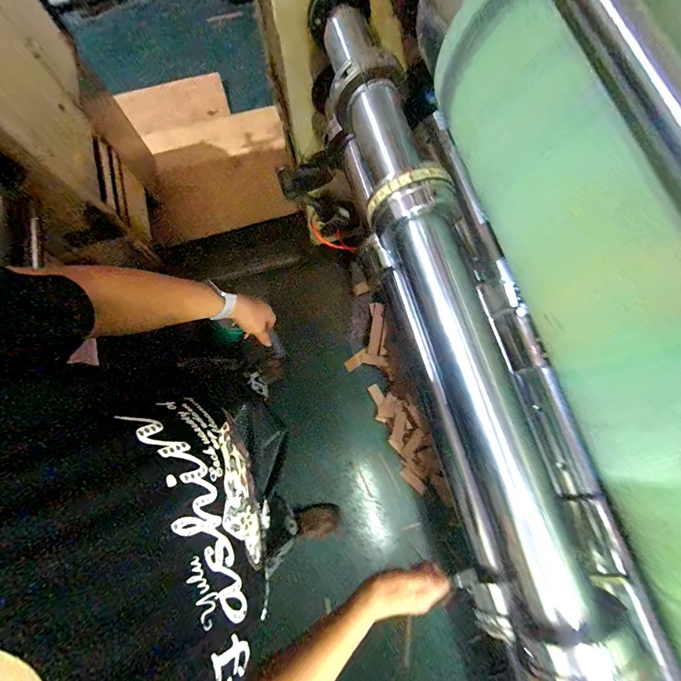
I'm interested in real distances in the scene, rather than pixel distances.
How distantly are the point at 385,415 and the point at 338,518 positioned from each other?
414mm

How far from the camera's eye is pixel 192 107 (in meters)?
1.602

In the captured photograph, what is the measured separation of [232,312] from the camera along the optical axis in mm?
521

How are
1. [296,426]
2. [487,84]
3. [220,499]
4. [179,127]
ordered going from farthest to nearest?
1. [179,127]
2. [296,426]
3. [487,84]
4. [220,499]

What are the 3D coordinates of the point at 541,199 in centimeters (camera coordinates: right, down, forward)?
(33.8, -23.6, 57.6)

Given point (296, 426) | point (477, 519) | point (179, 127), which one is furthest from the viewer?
point (179, 127)

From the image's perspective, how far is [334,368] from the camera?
1435 mm

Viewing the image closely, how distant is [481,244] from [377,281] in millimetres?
703

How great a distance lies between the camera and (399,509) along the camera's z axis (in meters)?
1.278

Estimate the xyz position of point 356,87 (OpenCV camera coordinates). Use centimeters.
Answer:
(2.7, -41.7, 56.4)

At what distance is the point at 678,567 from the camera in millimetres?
359

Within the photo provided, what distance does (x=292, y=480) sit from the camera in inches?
52.26

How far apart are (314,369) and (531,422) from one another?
93.6cm

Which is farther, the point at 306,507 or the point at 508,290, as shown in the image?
the point at 306,507

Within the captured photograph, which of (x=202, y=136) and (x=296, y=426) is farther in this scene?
(x=202, y=136)

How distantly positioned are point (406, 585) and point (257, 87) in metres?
1.958

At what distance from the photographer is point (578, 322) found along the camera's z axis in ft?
1.837

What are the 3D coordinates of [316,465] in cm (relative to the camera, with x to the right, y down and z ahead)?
(-9.4, 49.1, 134.7)

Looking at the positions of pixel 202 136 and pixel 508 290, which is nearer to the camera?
pixel 508 290

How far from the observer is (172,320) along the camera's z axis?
0.462 meters

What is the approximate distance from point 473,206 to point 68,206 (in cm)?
94.0

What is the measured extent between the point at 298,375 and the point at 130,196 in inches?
36.87

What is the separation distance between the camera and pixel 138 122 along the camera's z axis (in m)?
1.570
